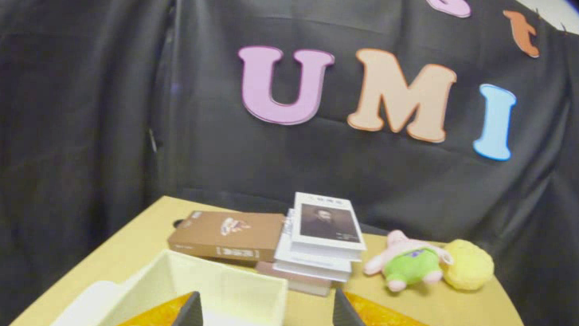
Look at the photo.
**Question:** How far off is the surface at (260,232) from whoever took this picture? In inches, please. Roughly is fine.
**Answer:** 24 inches

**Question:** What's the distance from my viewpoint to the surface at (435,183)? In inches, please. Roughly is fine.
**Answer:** 33 inches

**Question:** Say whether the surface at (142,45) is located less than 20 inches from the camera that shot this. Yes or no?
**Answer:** No

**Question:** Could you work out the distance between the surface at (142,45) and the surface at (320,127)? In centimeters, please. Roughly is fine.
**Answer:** 74 centimeters

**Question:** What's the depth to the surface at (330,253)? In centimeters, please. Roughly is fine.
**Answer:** 53 centimeters

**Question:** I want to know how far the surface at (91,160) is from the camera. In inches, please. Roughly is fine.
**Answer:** 26 inches

